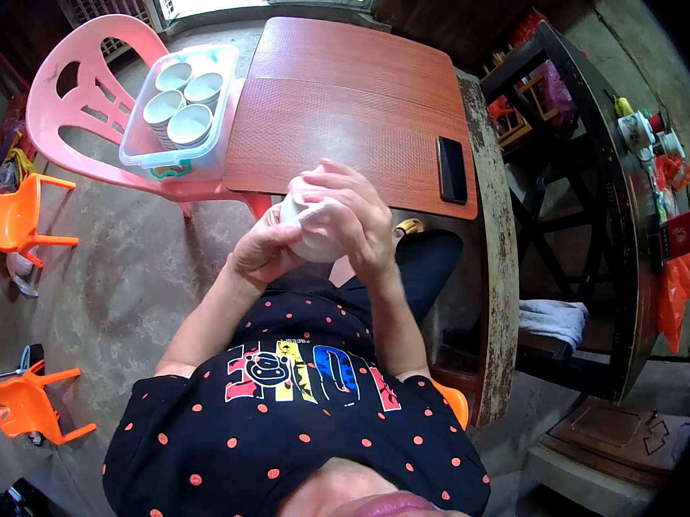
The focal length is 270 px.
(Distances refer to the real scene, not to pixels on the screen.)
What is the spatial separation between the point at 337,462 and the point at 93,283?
124.8 cm

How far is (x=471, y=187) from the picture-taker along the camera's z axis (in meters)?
0.594

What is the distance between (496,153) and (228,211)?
1001mm

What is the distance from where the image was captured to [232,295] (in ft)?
1.025

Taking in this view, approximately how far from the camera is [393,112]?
0.561 meters

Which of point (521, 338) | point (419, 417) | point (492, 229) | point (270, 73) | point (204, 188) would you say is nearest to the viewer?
point (419, 417)

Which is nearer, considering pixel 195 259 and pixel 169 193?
pixel 169 193

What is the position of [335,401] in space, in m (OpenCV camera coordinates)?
(-0.008, 0.148, 0.247)

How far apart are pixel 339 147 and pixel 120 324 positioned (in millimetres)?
1109

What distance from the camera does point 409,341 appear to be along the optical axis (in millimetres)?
361

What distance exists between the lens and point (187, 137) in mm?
413

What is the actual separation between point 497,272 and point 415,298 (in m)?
0.272

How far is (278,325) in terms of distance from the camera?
15.38 inches

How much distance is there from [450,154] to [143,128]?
777mm

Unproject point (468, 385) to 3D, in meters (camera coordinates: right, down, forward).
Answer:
(0.371, 0.373, 0.660)

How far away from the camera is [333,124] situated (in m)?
0.524

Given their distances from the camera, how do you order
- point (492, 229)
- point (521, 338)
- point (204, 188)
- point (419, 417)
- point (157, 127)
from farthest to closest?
1. point (521, 338)
2. point (492, 229)
3. point (204, 188)
4. point (157, 127)
5. point (419, 417)

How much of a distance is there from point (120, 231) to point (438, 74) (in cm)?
134.6

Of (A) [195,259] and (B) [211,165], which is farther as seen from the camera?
(A) [195,259]

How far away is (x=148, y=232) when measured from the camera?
894mm

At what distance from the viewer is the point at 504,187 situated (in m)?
0.665

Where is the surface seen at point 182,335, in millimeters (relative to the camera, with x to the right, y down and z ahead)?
(-229, 112, 315)

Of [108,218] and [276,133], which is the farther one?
[108,218]
